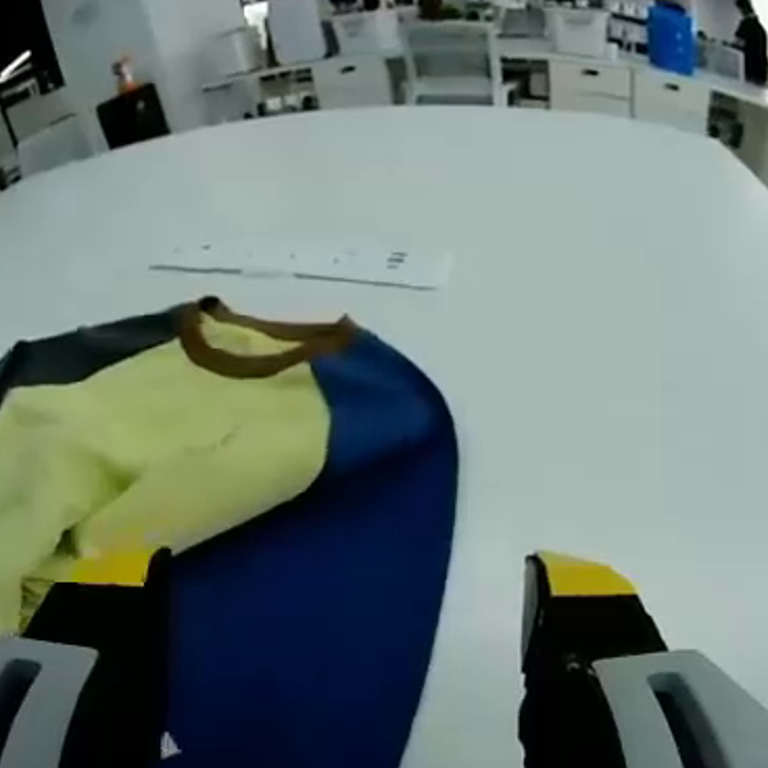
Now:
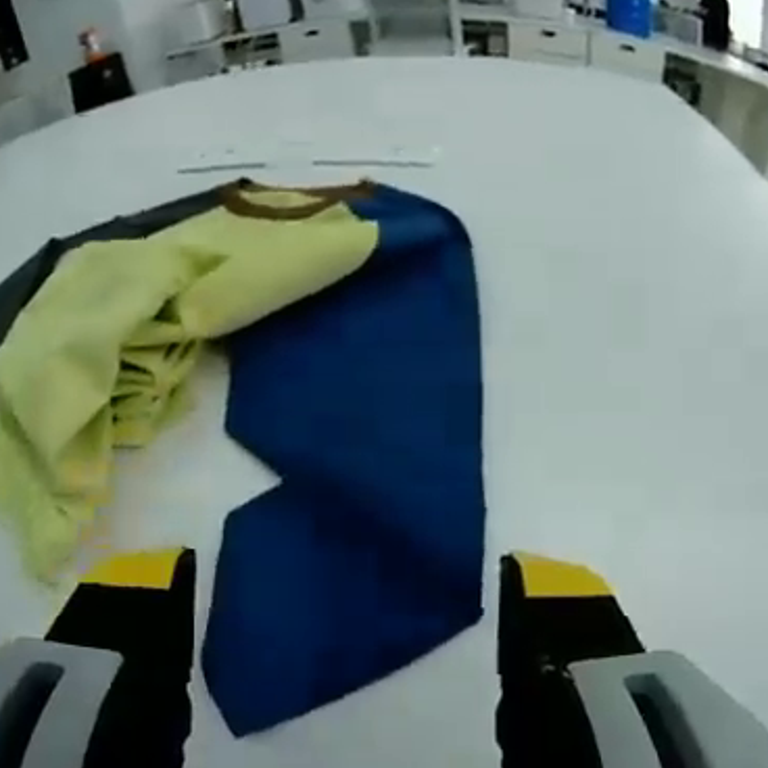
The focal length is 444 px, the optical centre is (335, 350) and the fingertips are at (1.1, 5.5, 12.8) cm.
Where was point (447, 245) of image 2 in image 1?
[418, 454]
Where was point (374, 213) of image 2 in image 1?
[337, 389]
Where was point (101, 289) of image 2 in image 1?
[18, 483]
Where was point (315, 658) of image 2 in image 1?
out of view
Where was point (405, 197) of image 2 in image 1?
[384, 354]
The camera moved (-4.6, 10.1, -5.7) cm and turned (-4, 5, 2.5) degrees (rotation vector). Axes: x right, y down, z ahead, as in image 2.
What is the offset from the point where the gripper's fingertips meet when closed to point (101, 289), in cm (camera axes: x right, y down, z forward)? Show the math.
In image 1: (18, 483)
Lens distortion: too large to triangulate
Depth ≈ 21.7 cm
Right of the camera ≈ -12.8 cm
Down from the camera ≈ -3.4 cm
Offset = (right, down, depth) − fingertips = (-12.8, -3.4, 21.7) − (1.1, 5.5, 12.8) = (-13.9, -8.9, 8.9) cm
Is that point where the fingertips would close? no
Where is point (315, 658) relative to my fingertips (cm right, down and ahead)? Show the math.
In image 1: out of view, so can't triangulate
Depth ≈ 13.1 cm
Right of the camera ≈ -0.7 cm
Down from the camera ≈ 11.0 cm
Offset = (right, down, depth) − fingertips = (-0.7, 11.0, 13.1) − (1.1, 5.5, 12.8) = (-1.8, 5.5, 0.3) cm
Is that point where the fingertips would close? no
